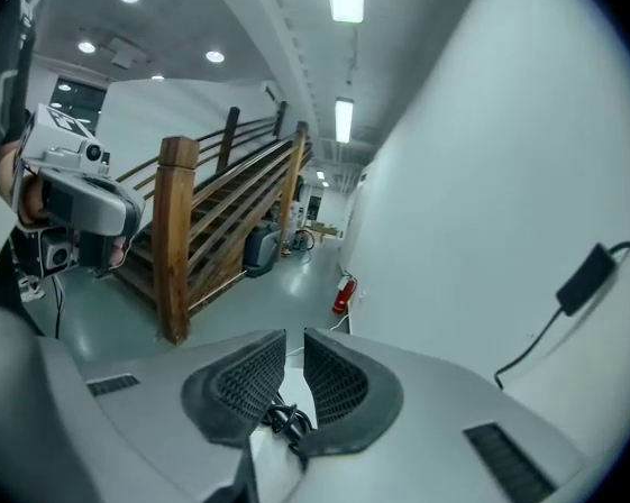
Input: Pixel (439, 289) or pixel (359, 238), which one's closer?
A: pixel (439, 289)
B: pixel (359, 238)
Output: A: pixel (439, 289)
Input: Who is nearer to the camera, pixel (161, 191) or pixel (170, 261)?
A: pixel (161, 191)
B: pixel (170, 261)
Output: A: pixel (161, 191)
Input: I want to know how far pixel (359, 139) is from the camera.
A: 292.9 in
B: 113.3 in
C: 471.0 in
D: 182.1 in
Output: B: 113.3 in
Input: Can you tell how far pixel (174, 143) is from the camera?
A: 11.8 in
B: 6.3 in
C: 22.3 in
Output: C: 22.3 in
Input: Is pixel (349, 265) less than 80 in away from where the picture was taken?
A: Yes
B: No
Output: B: No
Input: how far is it pixel (170, 261) to pixel (359, 139)
A: 92.3 in
B: 138.5 in
Output: B: 138.5 in
Input: If I drew a straight line from pixel (359, 238) to pixel (349, 265), how long would it be?
A: 7.3 in
B: 11.5 in
C: 4.6 in
D: 18.2 in
Output: D: 18.2 in
